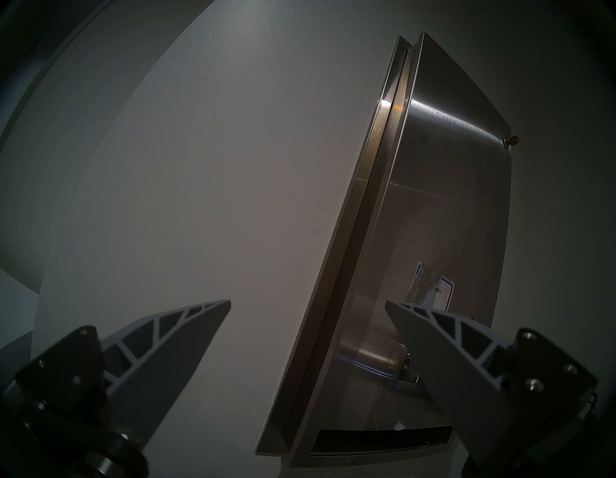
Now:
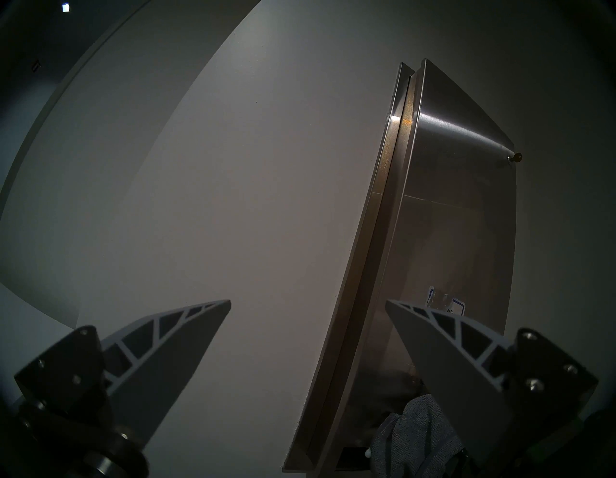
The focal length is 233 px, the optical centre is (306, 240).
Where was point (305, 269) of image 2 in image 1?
[285, 242]
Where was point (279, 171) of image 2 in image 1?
[262, 137]
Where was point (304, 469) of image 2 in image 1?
[279, 452]
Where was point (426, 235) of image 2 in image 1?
[414, 212]
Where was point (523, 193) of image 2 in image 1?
[517, 182]
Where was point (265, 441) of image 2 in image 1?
[238, 422]
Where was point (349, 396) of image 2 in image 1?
[326, 375]
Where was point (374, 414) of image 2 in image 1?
[352, 396]
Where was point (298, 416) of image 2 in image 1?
[273, 396]
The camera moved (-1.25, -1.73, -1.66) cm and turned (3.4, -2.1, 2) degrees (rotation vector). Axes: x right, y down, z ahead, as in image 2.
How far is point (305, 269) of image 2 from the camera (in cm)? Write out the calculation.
In image 1: (285, 242)
Lens distortion: small
Without the rotation = (285, 242) rotated by (-3.4, 2.1, -2) degrees = (294, 256)
Shift in y = 256 - 269 = -13 px
Pixels from centre = 256 - 240 = 16 px
Depth = (focal length * move down - pixels from centre * move ahead) / shift = (233 * (-1.73) - 16 * (-1.66)) / (-13) = (-403.09 - (-26.56)) / (-13) = -376.53 / (-13) = 29.0 cm
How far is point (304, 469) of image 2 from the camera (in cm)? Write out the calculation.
In image 1: (279, 452)
Lens distortion: too large to triangulate
Depth by eye ~ 25.6 cm
